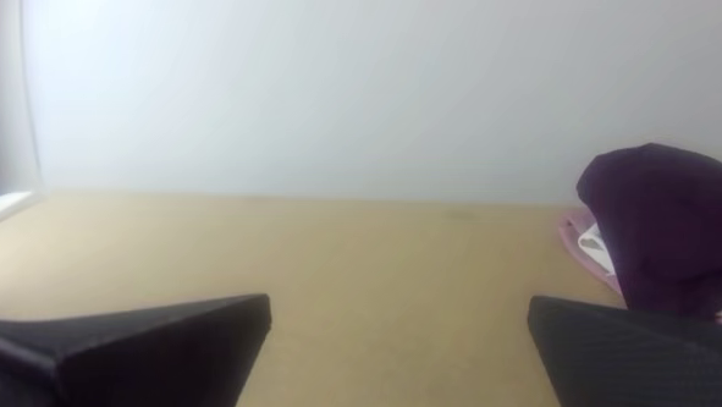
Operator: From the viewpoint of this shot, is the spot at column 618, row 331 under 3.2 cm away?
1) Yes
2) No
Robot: 2
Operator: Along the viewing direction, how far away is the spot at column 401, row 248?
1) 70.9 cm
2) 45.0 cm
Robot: 2
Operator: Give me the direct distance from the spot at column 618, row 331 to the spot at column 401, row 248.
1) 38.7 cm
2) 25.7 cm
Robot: 1
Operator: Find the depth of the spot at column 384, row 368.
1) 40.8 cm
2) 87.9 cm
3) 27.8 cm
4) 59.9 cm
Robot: 3
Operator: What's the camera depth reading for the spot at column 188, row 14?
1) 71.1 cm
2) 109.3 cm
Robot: 1
